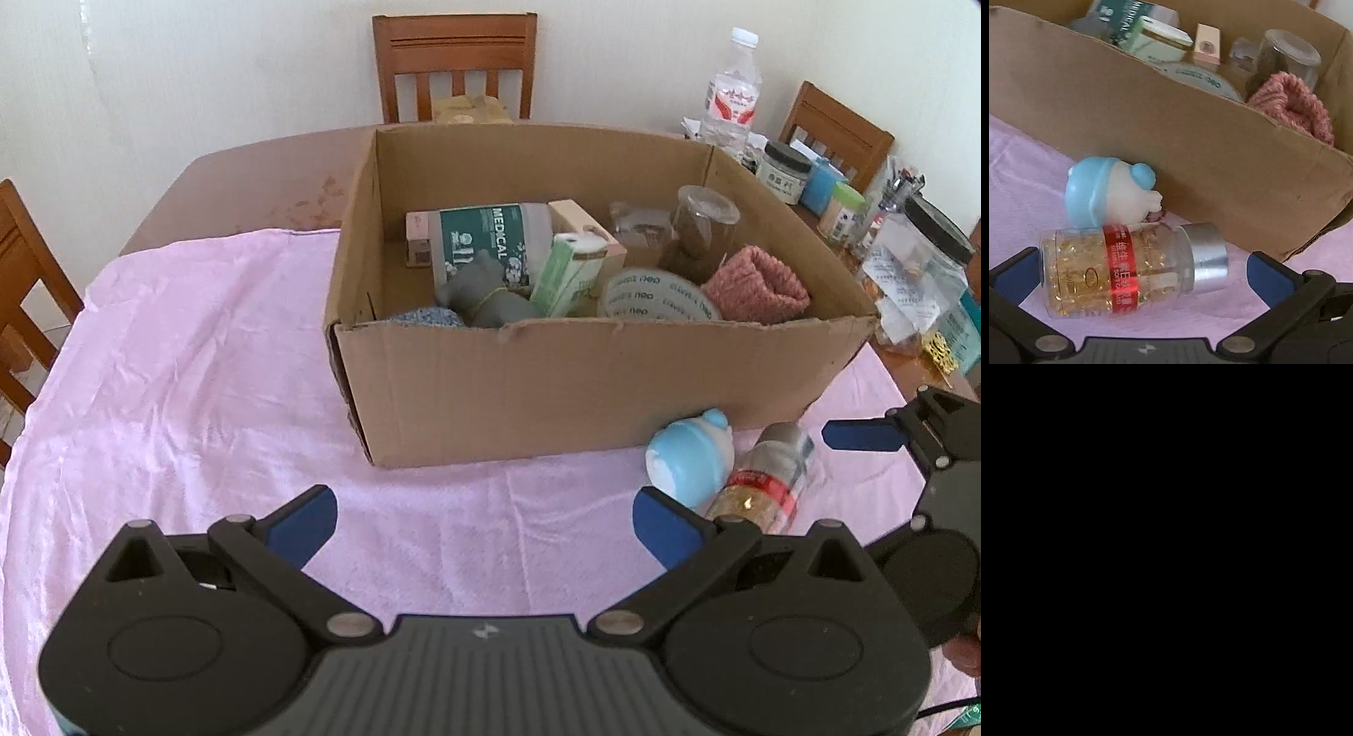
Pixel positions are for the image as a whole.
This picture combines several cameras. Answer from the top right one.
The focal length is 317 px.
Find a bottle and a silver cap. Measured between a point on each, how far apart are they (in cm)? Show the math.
Bottle: at (1132, 272), depth ≈ 13.6 cm
Silver cap: at (1206, 257), depth ≈ 14.8 cm
Difference across the image ≈ 3.5 cm
Depth difference = 14.8 − 13.6 = 1.2 cm
Distance = √(difference across the image² + depth difference²) = √(3.5² + 1.2²) = 3.7 cm
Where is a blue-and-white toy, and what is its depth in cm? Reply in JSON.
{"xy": [1110, 191], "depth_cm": 16.1}
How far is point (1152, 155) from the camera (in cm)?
16.8
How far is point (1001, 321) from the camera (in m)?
0.061
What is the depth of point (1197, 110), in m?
0.132
